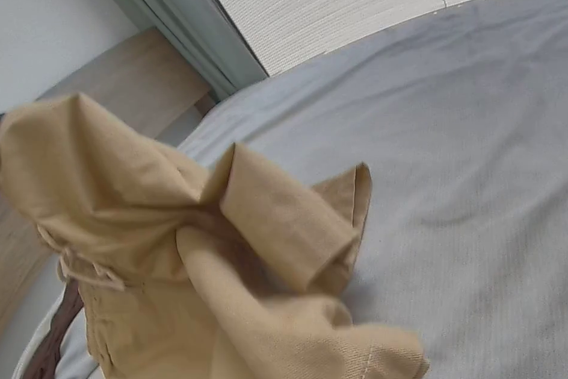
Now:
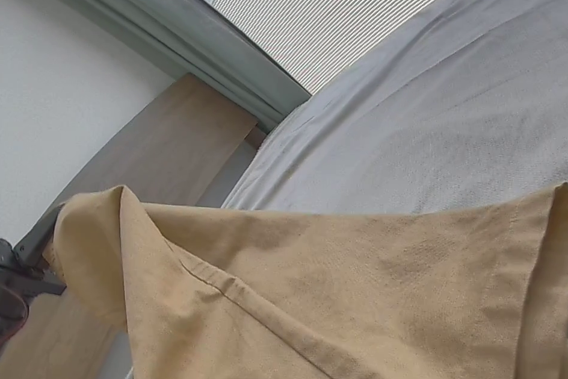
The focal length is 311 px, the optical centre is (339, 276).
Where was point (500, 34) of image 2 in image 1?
[433, 82]
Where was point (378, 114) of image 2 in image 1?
[315, 124]
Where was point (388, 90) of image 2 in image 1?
[331, 103]
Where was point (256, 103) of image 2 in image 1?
[212, 72]
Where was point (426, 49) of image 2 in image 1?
[375, 72]
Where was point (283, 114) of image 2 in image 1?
[236, 88]
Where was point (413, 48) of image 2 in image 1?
[366, 66]
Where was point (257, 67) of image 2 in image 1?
[223, 36]
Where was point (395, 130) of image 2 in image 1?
[323, 145]
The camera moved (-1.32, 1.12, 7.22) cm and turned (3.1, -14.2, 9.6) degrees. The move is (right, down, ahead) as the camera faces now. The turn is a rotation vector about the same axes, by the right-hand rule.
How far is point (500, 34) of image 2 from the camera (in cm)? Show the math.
In image 1: (433, 82)
Lens distortion: too large to triangulate
Depth ≈ 28.6 cm
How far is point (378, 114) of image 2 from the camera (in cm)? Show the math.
In image 1: (315, 124)
Lens distortion: too large to triangulate
Depth ≈ 41.4 cm
